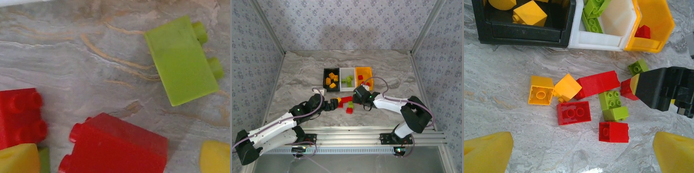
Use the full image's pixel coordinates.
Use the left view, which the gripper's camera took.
(1) Is it a move to the right to line the TCP up with the lime green brick at (181, 67)?
Solution: yes
(2) displacement to the red brick at (113, 163), fingertip origin, gripper axes
[centimeters]
Solution: 0.2 centimetres to the left / 0.4 centimetres down / 0.2 centimetres back
(3) In the approach direction, what's the distance between the fingertips and the lime green brick at (181, 67)? [centimeters]
Solution: approx. 1.1 centimetres
